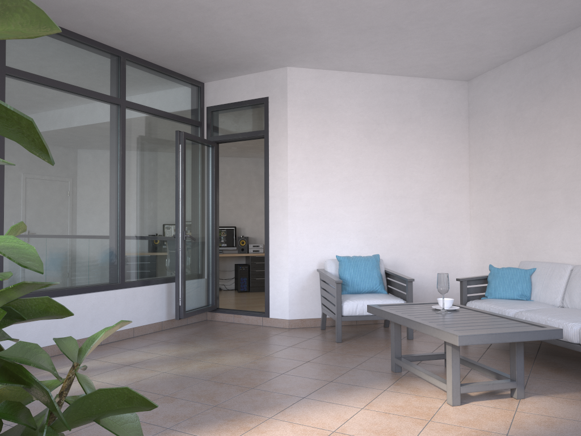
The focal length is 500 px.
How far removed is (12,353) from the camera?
8.8 inches

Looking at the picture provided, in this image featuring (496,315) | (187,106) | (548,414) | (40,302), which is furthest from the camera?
(187,106)

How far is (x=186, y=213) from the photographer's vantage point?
18.1 ft

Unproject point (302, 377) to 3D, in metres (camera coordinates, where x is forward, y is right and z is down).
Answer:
(3.67, 0.08, 1.16)

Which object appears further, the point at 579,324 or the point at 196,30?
the point at 196,30

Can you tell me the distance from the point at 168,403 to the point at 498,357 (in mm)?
2729

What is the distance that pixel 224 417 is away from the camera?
9.43ft

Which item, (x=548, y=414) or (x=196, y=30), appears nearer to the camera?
(x=548, y=414)

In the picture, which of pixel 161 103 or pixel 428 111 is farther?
pixel 428 111

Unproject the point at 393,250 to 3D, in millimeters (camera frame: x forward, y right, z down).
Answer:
(5870, 1201, 381)

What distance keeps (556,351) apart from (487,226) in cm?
178

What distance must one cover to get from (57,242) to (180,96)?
229cm

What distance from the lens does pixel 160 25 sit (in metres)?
4.47

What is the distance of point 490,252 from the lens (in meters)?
5.76

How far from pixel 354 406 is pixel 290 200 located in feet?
9.48

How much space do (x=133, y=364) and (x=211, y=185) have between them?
2.56 m

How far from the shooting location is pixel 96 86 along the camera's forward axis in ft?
15.9

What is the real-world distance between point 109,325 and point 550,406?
3779mm

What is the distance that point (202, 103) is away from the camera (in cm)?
616

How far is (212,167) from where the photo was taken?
19.8 feet

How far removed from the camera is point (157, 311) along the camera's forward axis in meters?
5.40

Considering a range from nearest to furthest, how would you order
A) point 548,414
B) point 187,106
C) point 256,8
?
point 548,414, point 256,8, point 187,106

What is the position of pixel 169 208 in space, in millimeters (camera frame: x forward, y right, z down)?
(5678, -1361, -106)
